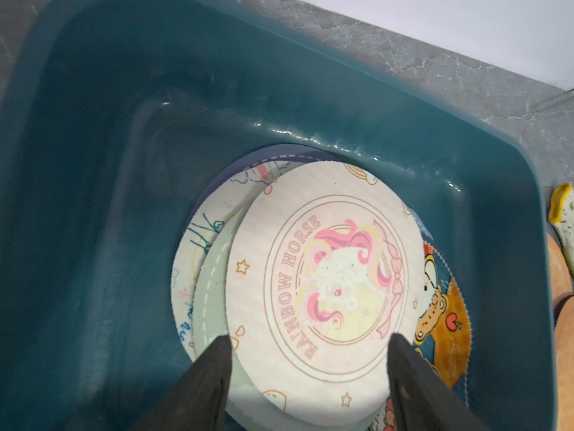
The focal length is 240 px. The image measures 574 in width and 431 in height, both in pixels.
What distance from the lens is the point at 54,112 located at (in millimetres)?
104

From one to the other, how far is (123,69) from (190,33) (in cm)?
4.2

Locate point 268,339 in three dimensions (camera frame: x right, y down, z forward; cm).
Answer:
(-1.1, 7.7, 16.2)

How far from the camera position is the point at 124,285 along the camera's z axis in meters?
0.15

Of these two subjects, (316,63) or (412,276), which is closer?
(316,63)

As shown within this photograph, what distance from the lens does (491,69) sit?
1.061 ft

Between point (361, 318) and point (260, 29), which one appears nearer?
point (260, 29)

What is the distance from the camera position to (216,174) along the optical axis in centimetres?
17.8

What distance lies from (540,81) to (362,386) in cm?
55.5

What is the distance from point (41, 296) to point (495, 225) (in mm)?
343

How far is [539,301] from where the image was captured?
196 millimetres

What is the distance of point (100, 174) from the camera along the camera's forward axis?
5.80 inches

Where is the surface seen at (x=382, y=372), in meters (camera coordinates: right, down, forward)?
(0.074, 0.113, 0.184)

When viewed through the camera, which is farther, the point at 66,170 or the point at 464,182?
the point at 464,182

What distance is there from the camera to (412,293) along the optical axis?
0.20 m

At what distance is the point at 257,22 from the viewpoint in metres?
0.13

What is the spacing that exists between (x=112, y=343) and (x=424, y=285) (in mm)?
248

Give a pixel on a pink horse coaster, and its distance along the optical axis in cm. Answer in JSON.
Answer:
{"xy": [330, 279], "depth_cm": 17.7}
